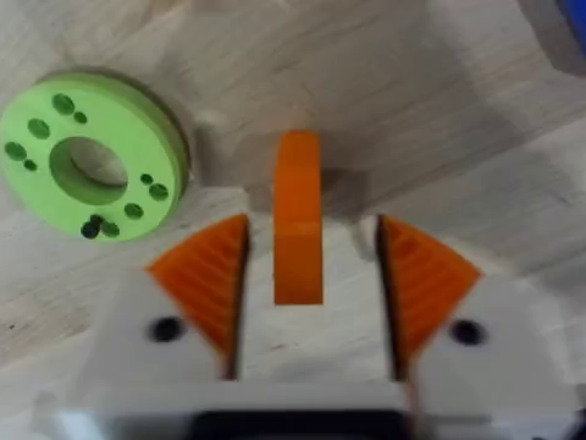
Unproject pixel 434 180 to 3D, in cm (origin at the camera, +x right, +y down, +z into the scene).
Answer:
(7.7, -2.2, 24.2)

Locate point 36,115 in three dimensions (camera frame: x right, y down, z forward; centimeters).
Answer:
(-11.8, -4.8, 21.0)

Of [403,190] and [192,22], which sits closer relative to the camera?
[192,22]

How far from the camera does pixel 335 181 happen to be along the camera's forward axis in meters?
0.24

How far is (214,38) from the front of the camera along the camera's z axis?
0.21 m

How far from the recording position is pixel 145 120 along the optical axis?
210 mm

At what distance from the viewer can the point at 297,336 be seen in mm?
308

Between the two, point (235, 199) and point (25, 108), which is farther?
point (235, 199)

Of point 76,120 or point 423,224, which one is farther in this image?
point 423,224

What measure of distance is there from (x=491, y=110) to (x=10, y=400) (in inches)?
15.57

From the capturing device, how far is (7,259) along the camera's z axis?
0.923ft

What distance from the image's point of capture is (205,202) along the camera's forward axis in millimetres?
255

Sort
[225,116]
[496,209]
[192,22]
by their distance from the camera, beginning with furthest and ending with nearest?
[496,209] → [225,116] → [192,22]

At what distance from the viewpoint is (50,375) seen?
337mm

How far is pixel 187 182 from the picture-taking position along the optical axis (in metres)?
0.24

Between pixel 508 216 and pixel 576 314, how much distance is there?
98mm

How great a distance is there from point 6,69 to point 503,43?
237 mm

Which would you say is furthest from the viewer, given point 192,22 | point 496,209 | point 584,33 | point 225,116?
point 496,209

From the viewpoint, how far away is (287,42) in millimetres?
208

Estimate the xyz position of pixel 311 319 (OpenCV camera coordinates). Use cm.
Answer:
(1.3, 6.6, 29.9)

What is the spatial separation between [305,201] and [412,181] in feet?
0.30

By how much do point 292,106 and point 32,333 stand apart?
241 mm

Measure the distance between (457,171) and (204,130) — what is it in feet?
0.45
